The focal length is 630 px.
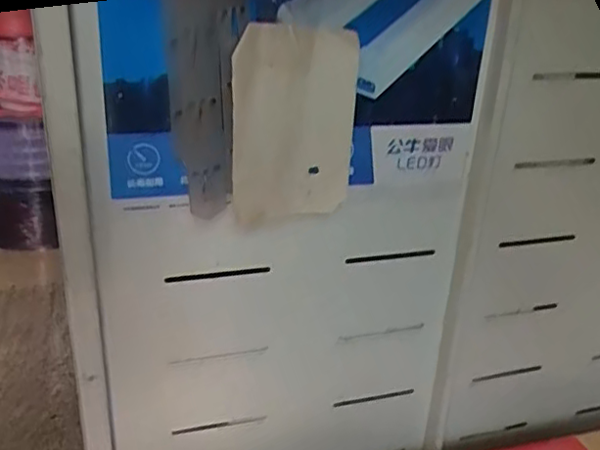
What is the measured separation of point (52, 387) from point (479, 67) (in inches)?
41.81

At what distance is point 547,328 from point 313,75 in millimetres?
382

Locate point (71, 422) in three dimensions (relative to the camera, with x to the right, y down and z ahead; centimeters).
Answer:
(-41.5, 35.9, 114.7)

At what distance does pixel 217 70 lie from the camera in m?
0.42

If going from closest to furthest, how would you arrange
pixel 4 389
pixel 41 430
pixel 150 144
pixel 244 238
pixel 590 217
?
pixel 150 144 < pixel 244 238 < pixel 590 217 < pixel 41 430 < pixel 4 389

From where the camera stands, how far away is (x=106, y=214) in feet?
1.53

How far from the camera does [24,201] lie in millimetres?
1619

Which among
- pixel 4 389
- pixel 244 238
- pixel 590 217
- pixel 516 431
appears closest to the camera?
pixel 244 238

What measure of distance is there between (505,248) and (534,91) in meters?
0.15

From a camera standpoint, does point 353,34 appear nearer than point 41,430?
Yes

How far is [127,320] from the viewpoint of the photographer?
0.52 metres

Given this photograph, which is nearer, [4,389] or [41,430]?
[41,430]

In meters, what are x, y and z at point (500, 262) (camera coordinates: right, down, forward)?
(0.192, 0.036, 0.603)

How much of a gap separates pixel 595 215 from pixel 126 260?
17.63 inches

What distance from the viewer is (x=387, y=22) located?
479 millimetres

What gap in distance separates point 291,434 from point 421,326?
165 millimetres

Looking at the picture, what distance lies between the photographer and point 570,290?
2.131 ft

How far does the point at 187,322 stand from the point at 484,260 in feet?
0.91

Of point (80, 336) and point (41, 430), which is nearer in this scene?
point (80, 336)

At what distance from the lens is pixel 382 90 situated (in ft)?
1.64

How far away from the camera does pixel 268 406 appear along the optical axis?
0.59 meters

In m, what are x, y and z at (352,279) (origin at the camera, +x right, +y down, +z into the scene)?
(0.047, 0.049, 0.563)

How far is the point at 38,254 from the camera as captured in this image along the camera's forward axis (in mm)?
1707
